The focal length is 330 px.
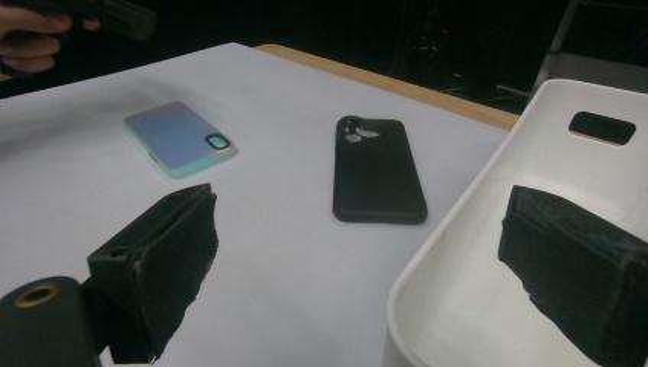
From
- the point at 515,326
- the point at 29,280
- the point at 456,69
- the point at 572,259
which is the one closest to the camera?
the point at 572,259

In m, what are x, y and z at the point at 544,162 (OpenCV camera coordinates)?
(0.199, -0.018, 0.296)

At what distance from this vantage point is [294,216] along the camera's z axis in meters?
0.277

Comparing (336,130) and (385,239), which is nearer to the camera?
(385,239)

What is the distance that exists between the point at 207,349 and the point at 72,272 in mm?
121

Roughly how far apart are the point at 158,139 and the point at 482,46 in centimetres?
180.1

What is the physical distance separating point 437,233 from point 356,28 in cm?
157.6

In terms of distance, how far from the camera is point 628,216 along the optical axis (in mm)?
265

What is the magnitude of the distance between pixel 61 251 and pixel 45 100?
32.0 centimetres

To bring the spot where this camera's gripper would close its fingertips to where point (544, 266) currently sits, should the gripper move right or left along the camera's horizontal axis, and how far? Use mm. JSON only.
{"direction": "right", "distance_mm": 41}

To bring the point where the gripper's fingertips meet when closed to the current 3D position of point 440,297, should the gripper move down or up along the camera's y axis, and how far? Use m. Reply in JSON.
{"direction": "down", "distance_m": 0.067}

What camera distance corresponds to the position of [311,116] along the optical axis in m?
0.417

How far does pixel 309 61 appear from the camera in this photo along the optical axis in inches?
24.74

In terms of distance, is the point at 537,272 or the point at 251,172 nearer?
the point at 537,272

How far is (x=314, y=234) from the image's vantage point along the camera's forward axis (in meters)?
0.261

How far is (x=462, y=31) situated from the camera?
1.926 metres

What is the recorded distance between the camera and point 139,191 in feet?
0.992

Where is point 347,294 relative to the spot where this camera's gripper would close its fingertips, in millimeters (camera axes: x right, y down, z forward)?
(7, 67, 106)

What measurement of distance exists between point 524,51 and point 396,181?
2.009 m

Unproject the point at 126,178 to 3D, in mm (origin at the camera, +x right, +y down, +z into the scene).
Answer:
(-189, -4, 317)

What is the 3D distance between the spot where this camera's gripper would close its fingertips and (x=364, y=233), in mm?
155

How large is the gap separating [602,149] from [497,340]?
0.185m

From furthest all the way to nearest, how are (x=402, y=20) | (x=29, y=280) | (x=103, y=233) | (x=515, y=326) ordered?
(x=402, y=20), (x=103, y=233), (x=29, y=280), (x=515, y=326)

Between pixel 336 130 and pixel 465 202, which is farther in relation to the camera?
pixel 336 130

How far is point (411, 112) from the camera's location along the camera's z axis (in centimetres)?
42.8

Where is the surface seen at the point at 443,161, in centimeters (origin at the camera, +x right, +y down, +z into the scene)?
(12.4, -2.2, 34.1)

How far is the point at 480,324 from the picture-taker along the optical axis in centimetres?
20.1
